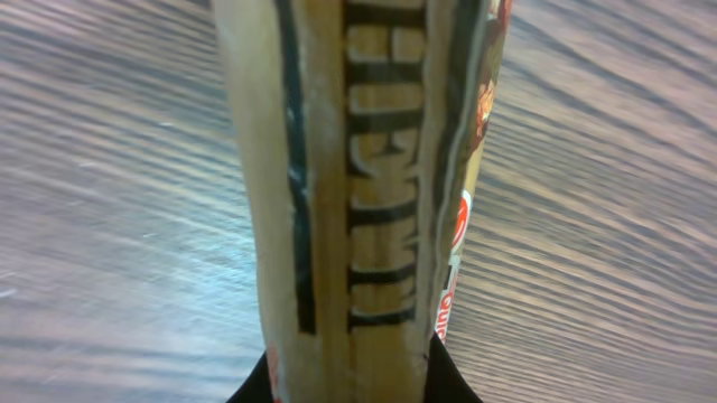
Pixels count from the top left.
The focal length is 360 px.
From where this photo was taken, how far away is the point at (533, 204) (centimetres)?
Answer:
roughly 11.2 centimetres
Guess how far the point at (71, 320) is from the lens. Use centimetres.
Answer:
roughly 12.5 centimetres
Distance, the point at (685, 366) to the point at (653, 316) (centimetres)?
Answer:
roughly 3.3 centimetres
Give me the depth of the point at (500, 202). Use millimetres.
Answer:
roughly 112 millimetres
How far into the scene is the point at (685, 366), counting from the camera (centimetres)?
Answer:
roughly 14.3 centimetres
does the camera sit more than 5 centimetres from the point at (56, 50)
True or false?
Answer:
true
